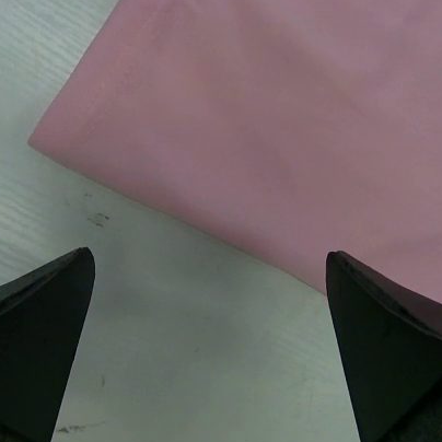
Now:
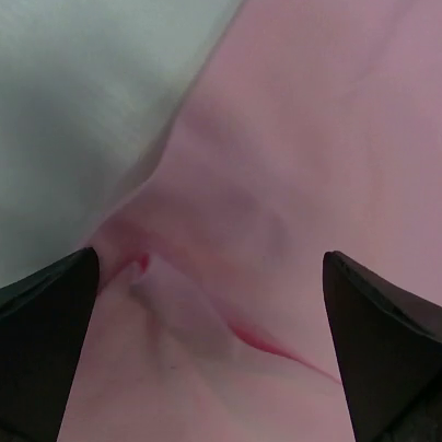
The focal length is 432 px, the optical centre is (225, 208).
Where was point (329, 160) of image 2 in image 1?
out of view
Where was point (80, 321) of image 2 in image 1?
on the gripper
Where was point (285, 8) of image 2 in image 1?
out of view
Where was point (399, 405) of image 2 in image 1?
on the gripper
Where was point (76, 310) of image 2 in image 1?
on the gripper
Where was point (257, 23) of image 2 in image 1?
out of view
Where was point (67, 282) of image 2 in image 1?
on the gripper
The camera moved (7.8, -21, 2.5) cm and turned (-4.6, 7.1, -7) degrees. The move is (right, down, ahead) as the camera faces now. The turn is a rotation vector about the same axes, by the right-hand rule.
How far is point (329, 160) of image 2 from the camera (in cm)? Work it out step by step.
Match in image 1: out of view, so can't triangulate
Estimated depth ≈ 17.7 cm
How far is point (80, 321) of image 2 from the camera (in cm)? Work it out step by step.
Match in image 1: it moves with the camera, so can't triangulate
Estimated depth ≈ 13.6 cm
